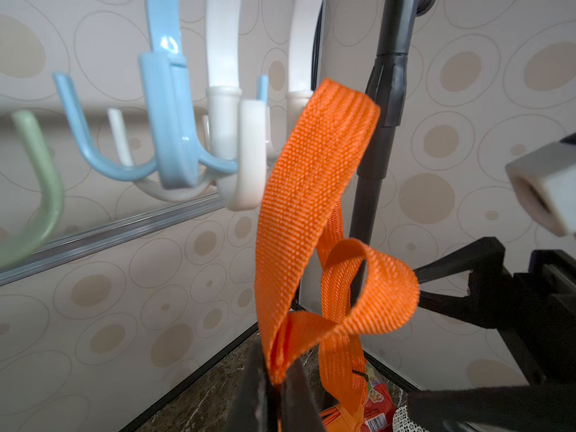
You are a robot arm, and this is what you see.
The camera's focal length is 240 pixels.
What depth would a depth sensor at the camera report for the spot at (126,232)? Measure in millimetres. Format: JSON
=> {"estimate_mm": 388}
What distance is the spot at (6,154) from the camera at? Measure in millimetres. Format: JSON
=> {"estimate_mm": 272}
Is the spot at (461,37) farther from the camera than the spot at (511,316), or is it the other way around? Format: JSON
=> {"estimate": "spot at (461,37)"}
Estimate the distance that separates the spot at (126,232) and the spot at (461,37). Measure in millimetres. Format: JSON
=> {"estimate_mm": 654}
I want to know how far the spot at (238,267) is from the camera. Measure in millimetres. Format: JSON
=> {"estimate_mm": 660}
How far into the scene is the spot at (476,61), counting from the camera? Measure in millimetres. Format: JSON
=> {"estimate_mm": 437}
Find the distance between the spot at (449,396) and the camera. Measure in millimetres. Format: JSON
=> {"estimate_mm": 119}
